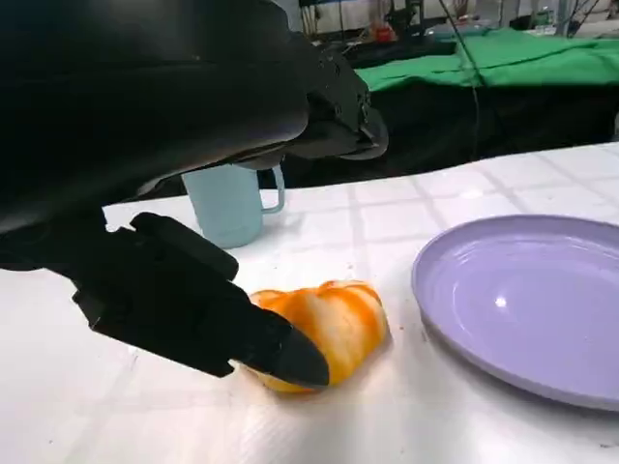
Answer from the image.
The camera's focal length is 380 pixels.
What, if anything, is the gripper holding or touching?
The gripper seems to be touching or grasping a soft-looking orange and white item that resembles a bread roll.
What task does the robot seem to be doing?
Handling food on a table
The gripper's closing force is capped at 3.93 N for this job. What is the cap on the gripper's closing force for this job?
The gripper's closing force is capped at 3.93 N.
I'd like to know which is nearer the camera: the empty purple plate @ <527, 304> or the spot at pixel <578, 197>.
The empty purple plate @ <527, 304> is nearer.
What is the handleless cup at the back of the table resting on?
The cup does have a handle; it's on the white tabletop.
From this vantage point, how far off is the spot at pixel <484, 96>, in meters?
Roughly 0.693 metres.
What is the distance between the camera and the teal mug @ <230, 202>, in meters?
0.387 metres or so.
